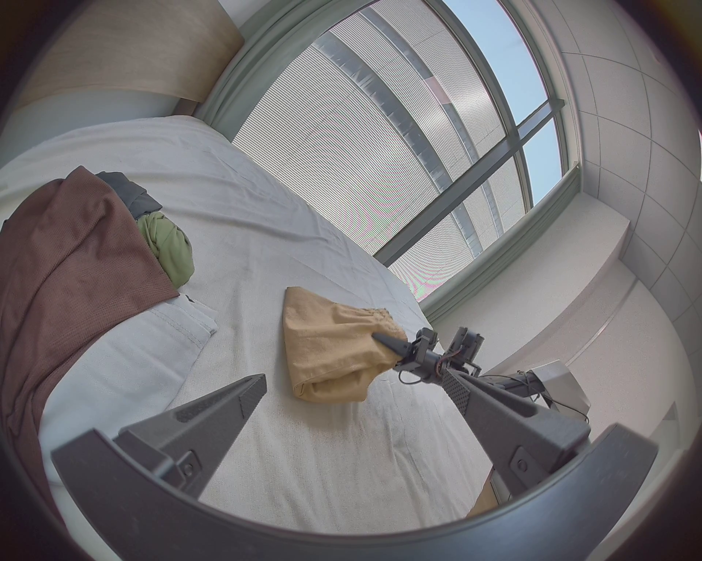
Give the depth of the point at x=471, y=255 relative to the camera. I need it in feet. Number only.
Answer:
5.6
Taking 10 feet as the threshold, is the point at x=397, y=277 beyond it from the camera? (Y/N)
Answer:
N
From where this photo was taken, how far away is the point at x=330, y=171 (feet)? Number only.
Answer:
3.6
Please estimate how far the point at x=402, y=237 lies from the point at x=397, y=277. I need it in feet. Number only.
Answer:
1.1
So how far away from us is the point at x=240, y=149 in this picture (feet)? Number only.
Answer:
2.6
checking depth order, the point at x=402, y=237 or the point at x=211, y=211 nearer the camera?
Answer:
point at x=211, y=211
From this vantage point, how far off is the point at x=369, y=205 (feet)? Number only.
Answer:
4.3
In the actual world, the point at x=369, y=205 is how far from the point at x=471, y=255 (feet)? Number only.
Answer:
3.9
